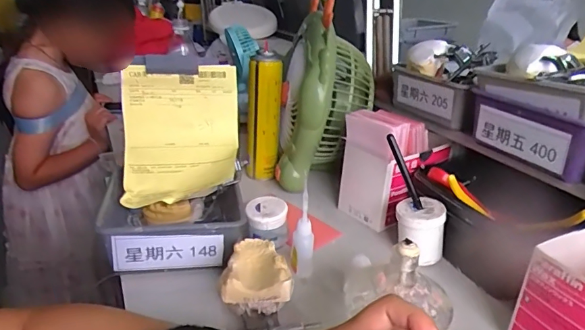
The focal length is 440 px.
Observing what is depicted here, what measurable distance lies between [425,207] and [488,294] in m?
0.118

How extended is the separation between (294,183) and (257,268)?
0.836 ft

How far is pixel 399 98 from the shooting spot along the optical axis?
2.198 feet

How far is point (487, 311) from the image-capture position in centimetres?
45.1

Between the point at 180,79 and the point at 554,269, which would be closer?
the point at 554,269

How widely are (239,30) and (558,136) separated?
0.968 metres

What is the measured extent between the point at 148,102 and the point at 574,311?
0.525 meters

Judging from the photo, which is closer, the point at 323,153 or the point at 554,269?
the point at 554,269

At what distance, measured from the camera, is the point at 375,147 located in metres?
0.566

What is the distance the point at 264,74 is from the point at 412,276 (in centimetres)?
40.5

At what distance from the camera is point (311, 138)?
0.639 metres

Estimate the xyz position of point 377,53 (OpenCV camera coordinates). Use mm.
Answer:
(157, -206, 805)

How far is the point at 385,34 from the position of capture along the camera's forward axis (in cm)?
79.9

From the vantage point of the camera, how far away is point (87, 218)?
97.4 cm

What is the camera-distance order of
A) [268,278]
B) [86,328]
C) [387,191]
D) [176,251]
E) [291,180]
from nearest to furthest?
[86,328]
[268,278]
[176,251]
[387,191]
[291,180]

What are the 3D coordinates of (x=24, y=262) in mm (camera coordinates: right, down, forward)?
(-592, 214, 963)

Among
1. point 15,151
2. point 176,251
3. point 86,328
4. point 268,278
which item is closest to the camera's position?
point 86,328

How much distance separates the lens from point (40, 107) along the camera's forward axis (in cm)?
89.4

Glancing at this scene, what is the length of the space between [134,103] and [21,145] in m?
0.454

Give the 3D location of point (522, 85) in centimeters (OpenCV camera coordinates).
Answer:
(25.1, -8.6, 47.4)

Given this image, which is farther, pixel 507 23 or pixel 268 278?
pixel 507 23

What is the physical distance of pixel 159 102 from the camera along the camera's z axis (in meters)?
0.591

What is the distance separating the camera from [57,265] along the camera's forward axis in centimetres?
97.7
